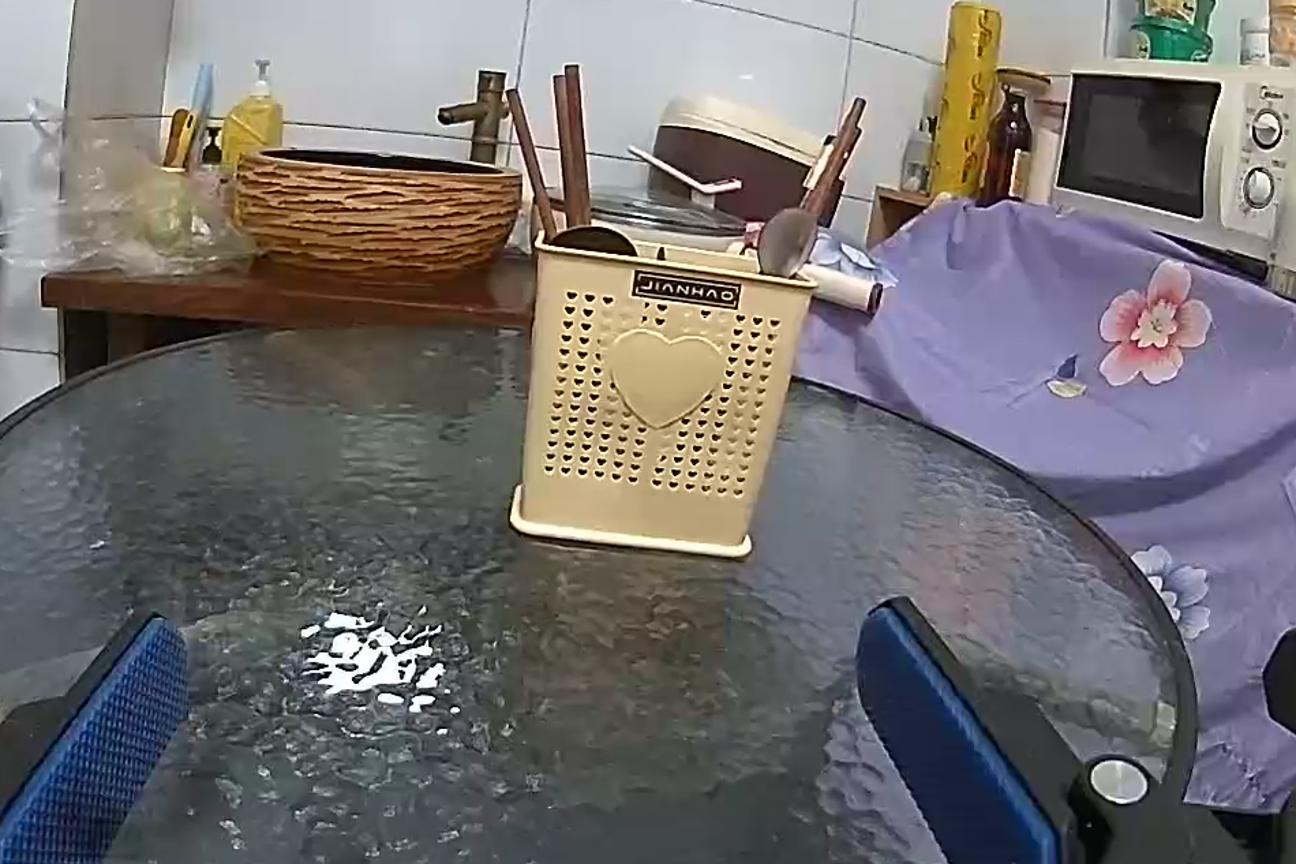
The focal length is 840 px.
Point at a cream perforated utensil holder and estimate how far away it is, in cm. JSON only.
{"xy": [659, 384], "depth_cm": 41.9}
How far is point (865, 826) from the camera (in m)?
0.25
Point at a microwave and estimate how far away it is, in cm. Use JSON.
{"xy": [1190, 150], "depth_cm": 81.4}
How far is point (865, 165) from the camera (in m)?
1.45
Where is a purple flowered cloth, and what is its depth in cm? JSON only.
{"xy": [1227, 427], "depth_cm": 61.6}
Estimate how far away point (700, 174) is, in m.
1.19
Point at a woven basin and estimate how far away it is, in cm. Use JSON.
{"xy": [333, 212], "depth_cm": 94.8}
